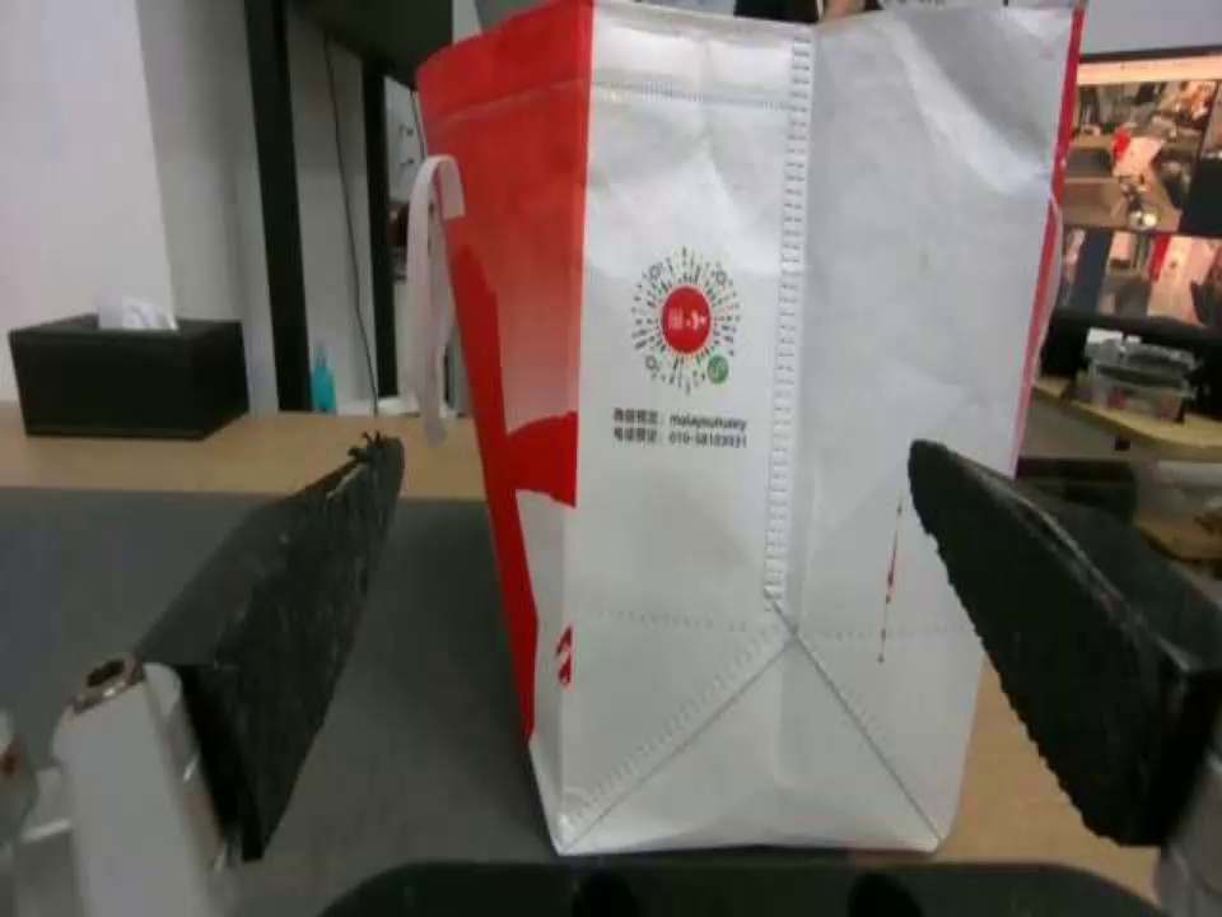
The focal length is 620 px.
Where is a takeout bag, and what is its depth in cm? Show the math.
Pixel: (751, 422)
Edges: (477, 425), (1020, 435)
Apparent span = √((1020 - 477)² + (435 - 425)²) = 543 px
Real span ≈ 25.3 cm
Distance from the camera = focal length · real span / apparent span = 620 · 25.3 / 543 = 28.9 cm
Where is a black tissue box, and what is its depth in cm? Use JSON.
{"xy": [127, 376], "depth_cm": 72.2}
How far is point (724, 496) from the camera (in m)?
0.268
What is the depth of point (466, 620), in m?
0.457
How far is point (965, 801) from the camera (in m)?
0.349
